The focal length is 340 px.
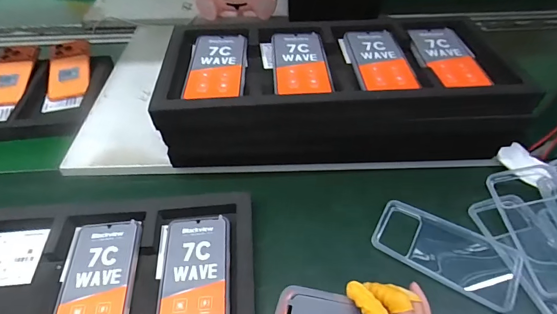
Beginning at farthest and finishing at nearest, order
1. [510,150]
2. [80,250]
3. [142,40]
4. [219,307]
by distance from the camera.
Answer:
[142,40] → [510,150] → [80,250] → [219,307]

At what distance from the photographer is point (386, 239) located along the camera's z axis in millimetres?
444

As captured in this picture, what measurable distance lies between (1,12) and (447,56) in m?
1.226

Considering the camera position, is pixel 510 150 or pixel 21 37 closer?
pixel 510 150

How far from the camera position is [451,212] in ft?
1.553

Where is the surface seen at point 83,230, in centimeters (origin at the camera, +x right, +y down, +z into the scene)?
(-24.8, 9.4, 43.3)

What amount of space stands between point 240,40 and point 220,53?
1.92 inches

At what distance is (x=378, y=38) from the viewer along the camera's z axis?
0.530m

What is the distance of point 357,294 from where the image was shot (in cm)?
28.8

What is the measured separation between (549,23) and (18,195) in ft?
3.886

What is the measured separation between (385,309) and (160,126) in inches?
12.26

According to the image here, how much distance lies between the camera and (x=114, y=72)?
2.255 ft

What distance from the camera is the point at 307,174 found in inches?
20.20

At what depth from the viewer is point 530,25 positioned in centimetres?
83.4

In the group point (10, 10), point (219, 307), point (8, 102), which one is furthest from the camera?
point (10, 10)

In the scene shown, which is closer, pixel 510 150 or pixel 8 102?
pixel 510 150

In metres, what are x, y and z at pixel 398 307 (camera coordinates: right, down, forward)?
(0.100, 0.126, 0.284)

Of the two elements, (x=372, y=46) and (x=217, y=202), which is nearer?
(x=217, y=202)

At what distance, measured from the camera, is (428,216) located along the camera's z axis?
0.463 metres

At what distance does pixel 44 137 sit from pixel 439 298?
69.1cm

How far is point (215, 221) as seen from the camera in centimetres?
44.0

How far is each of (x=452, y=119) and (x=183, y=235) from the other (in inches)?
14.80

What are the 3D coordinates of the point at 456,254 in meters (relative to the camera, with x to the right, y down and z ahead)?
(0.233, 0.128, 0.445)
